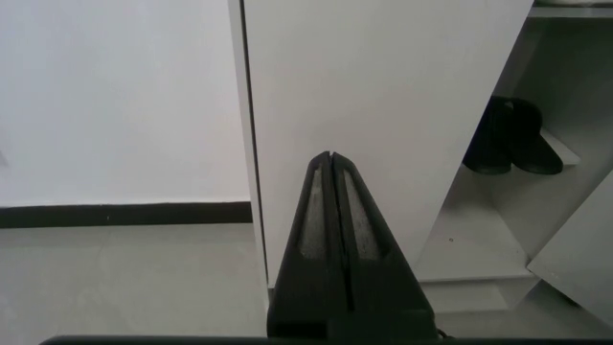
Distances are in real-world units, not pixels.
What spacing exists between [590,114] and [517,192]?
0.681ft

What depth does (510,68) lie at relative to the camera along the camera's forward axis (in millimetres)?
621

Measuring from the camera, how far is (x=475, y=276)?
23.42 inches

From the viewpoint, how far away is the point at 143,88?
0.60m

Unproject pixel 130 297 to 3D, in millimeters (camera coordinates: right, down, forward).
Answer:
(-397, 276, 699)

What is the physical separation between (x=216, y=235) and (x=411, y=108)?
2.119 ft

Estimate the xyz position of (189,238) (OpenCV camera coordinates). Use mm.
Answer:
(-305, 163, 813)

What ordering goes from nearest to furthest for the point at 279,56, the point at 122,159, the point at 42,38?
1. the point at 279,56
2. the point at 42,38
3. the point at 122,159

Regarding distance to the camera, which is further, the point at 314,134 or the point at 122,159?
the point at 122,159

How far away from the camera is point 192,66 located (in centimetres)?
57.9

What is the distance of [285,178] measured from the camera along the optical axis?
368 millimetres

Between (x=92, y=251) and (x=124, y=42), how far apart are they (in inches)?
21.05

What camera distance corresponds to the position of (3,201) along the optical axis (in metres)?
0.77

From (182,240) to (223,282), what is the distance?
0.17 metres

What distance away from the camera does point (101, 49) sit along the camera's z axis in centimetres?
55.0

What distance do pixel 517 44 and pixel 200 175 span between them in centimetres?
73.3

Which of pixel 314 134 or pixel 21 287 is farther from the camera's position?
pixel 21 287

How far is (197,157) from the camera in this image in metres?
0.71

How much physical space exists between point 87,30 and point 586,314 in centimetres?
119.0

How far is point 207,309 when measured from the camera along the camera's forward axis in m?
0.69

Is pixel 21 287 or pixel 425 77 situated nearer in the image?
pixel 425 77

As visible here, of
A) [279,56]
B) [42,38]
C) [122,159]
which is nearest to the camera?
[279,56]

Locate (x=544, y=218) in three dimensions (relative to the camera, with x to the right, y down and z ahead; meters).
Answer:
(0.456, 0.080, 0.582)
